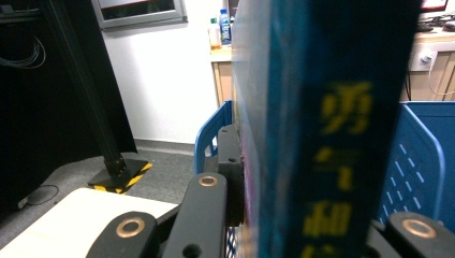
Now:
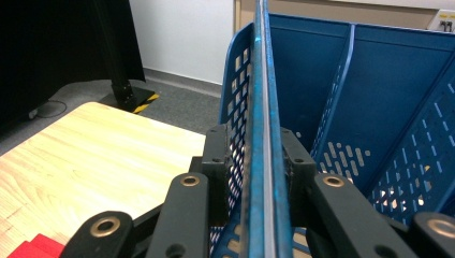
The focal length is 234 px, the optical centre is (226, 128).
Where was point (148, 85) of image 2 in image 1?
[141, 155]
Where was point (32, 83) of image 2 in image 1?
[23, 171]
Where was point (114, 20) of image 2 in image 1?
[104, 101]
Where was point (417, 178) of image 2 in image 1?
hidden
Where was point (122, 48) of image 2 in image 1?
[113, 125]
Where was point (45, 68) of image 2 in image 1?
[37, 154]
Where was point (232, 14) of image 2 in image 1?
[213, 81]
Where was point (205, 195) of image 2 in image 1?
on the gripper
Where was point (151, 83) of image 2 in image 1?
[144, 152]
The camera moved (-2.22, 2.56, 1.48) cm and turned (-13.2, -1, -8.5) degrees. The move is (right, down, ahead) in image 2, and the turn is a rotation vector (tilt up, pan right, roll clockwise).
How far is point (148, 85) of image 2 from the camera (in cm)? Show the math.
Match in image 1: (141, 155)
Lens distortion: small
Without the rotation = (141, 155) rotated by (13.2, 1, 8.5) degrees = (146, 88)
Shift in y = 88 - 85 = 3 px, too small to triangulate
Depth by eye: about 180.9 cm
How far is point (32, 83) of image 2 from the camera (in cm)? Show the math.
Match in image 1: (23, 171)
Lens distortion: small
Without the rotation = (23, 171) rotated by (13.2, 1, 8.5) degrees = (30, 87)
Shift in y = 87 - 83 = 4 px, too small to triangulate
Depth by eye: about 137.2 cm
